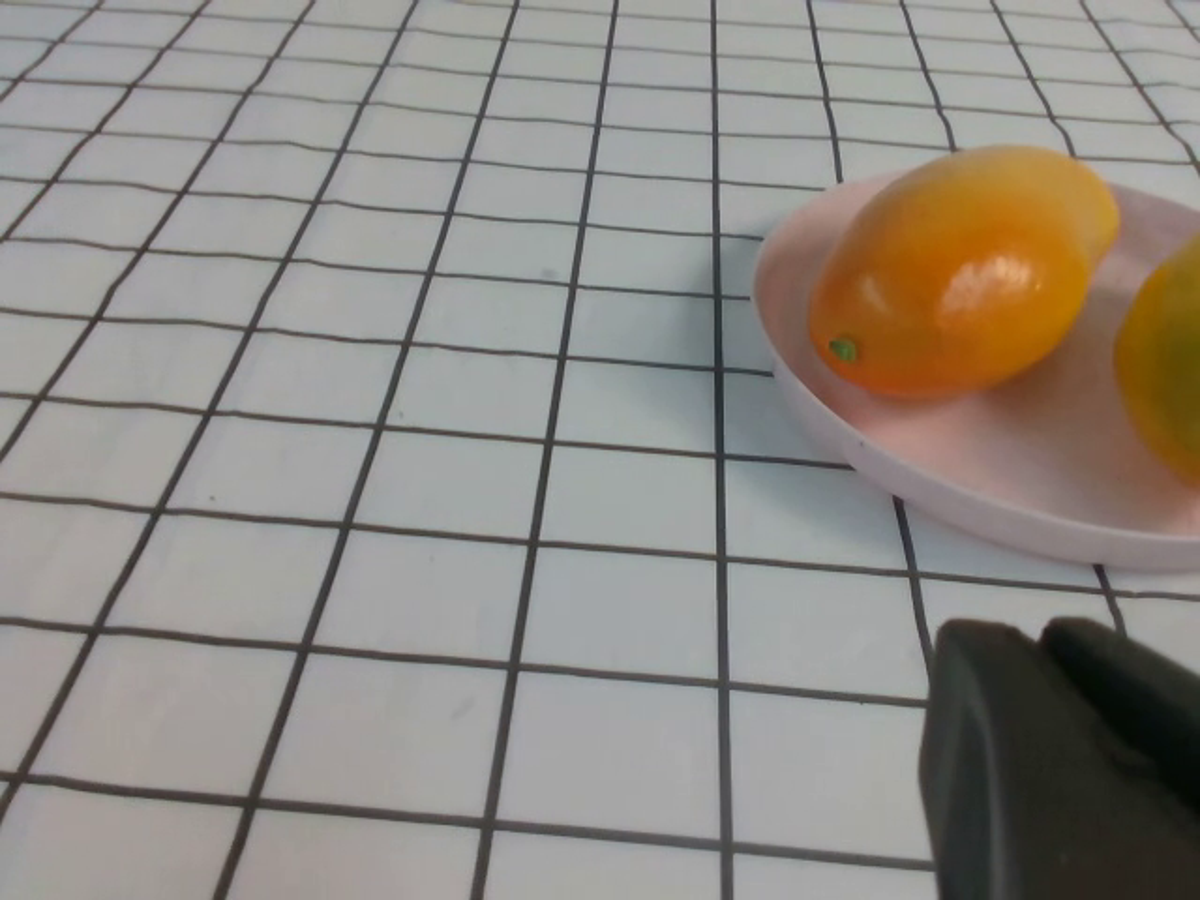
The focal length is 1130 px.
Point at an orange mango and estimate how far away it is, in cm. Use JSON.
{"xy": [966, 272], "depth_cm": 29.4}
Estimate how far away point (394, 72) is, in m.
0.495
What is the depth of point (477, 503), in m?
0.302
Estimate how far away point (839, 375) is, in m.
0.315
